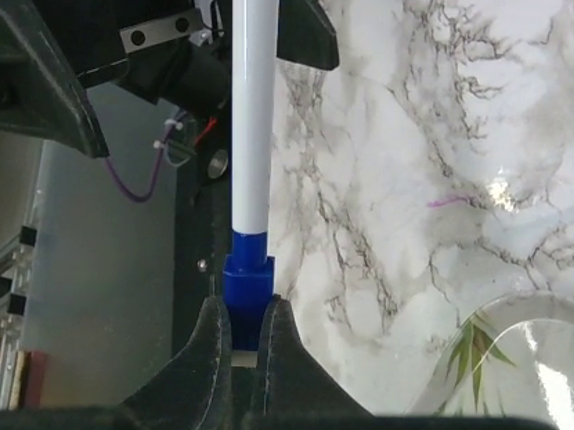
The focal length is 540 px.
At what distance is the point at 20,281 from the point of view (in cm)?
84.8

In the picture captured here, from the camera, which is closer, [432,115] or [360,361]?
[360,361]

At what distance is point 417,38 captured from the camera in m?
0.409

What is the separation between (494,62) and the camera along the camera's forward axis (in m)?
0.353

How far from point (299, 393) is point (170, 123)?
0.591 meters

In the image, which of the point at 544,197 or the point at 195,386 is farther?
the point at 544,197

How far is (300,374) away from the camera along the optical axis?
0.091 meters

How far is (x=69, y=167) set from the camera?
850mm

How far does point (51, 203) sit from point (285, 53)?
0.759 metres

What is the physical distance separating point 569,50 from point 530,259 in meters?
0.125

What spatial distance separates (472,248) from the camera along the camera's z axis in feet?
1.055

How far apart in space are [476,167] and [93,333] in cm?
47.3

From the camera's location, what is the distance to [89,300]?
2.147 ft

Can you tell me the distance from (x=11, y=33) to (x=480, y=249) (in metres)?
0.263

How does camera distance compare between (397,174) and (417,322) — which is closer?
(417,322)

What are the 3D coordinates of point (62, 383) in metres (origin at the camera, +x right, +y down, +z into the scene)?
(-0.268, 0.202, 0.632)

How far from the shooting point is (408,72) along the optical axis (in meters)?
0.403

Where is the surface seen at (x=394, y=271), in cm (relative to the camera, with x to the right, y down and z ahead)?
(7.0, 3.7, 35.5)

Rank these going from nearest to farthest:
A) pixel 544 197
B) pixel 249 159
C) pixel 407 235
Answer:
pixel 249 159 → pixel 544 197 → pixel 407 235

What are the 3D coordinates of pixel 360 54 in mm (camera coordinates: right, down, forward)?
(59, -130, 448)

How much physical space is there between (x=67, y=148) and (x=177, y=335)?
0.518 metres

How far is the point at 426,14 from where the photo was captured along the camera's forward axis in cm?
41.0

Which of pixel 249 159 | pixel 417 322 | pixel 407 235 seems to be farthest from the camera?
pixel 407 235
